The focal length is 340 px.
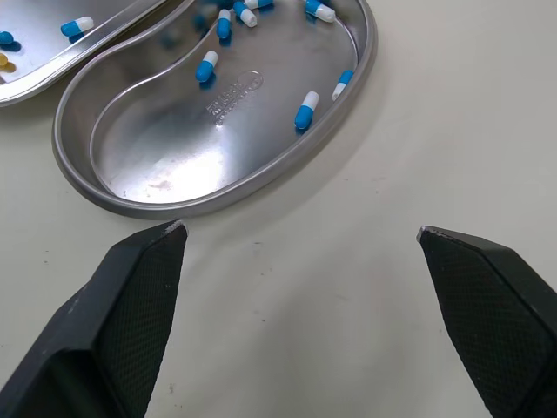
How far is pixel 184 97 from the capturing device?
0.188 meters

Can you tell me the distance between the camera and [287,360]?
5.17 inches

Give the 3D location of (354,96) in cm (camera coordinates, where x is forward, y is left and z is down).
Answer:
(16.1, -3.6, -5.4)

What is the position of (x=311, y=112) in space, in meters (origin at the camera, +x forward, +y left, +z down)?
(0.173, -0.017, -0.049)

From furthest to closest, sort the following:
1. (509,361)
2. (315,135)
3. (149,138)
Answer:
(149,138) > (315,135) > (509,361)

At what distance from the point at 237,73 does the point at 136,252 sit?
151mm

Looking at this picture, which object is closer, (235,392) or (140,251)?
(140,251)

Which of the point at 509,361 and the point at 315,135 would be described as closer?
the point at 509,361

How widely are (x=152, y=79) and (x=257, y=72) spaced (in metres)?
0.059

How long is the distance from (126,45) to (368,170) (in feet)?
0.460

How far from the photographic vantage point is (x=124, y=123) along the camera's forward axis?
0.180 meters

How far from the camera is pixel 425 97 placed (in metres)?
0.181

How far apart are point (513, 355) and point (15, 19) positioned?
0.316m

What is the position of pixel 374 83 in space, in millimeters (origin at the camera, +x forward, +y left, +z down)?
(183, -52, -68)

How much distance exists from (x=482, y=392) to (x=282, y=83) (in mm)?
169

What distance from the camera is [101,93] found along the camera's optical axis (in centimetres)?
17.8

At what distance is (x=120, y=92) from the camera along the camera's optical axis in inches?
7.27

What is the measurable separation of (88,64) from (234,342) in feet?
0.502

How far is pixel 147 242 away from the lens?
0.075 meters

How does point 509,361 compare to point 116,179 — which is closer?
point 509,361

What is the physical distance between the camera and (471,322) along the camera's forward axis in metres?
0.076

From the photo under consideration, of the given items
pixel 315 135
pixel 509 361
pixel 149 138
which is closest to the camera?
pixel 509 361

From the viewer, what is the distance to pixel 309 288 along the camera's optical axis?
0.473 ft
